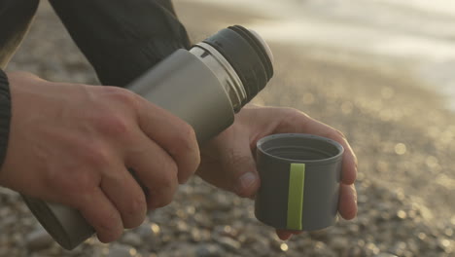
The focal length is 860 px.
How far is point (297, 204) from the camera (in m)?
0.694
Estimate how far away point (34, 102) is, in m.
0.590
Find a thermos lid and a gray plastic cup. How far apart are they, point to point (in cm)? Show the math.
Thermos lid: at (245, 56), depth ≈ 65.3 cm
Gray plastic cup: at (297, 181), depth ≈ 68.3 cm
Difference in the image plane ≈ 10.5 cm
Depth difference = 68.3 - 65.3 = 3.0 cm
Straight-line distance = √(difference in the image plane² + depth difference²) = √(10.5² + 3.0²) = 10.9 cm
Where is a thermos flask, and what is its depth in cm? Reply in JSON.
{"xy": [188, 99], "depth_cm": 63.0}
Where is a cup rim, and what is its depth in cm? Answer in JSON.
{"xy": [300, 136], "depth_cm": 71.9}
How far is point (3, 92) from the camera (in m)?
0.590
